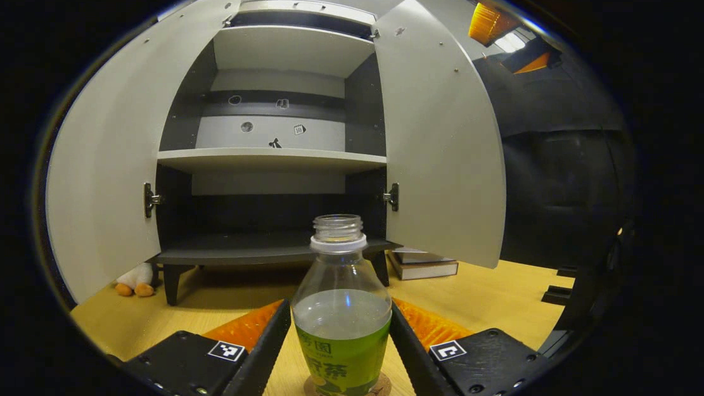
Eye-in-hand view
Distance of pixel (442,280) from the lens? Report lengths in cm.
46.1
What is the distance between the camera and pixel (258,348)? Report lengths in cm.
6.7
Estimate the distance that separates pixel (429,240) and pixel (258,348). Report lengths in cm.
30.5
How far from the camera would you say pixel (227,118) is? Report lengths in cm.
49.2
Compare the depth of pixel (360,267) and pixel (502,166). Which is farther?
pixel (502,166)
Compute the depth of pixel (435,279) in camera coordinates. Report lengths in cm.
47.3
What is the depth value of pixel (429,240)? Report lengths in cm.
31.5
